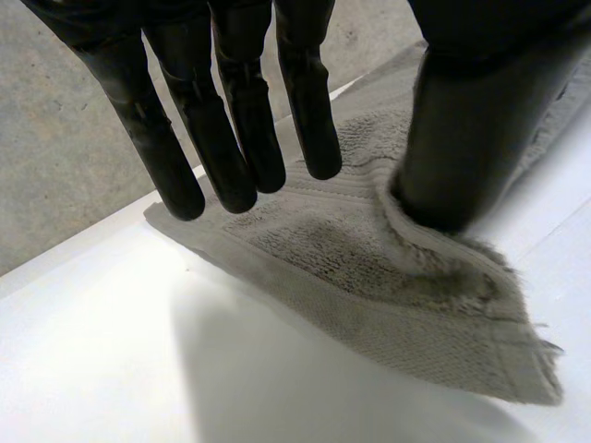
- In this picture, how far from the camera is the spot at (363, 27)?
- 673 millimeters
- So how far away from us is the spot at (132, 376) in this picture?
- 165 millimeters
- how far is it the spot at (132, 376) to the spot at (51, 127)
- 482 millimeters
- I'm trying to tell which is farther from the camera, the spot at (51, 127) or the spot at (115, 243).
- the spot at (51, 127)
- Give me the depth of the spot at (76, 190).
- 537 millimeters
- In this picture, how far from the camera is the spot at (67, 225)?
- 544 millimeters
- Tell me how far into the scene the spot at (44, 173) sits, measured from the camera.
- 516 millimeters
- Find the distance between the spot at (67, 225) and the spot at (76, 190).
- 56 millimeters
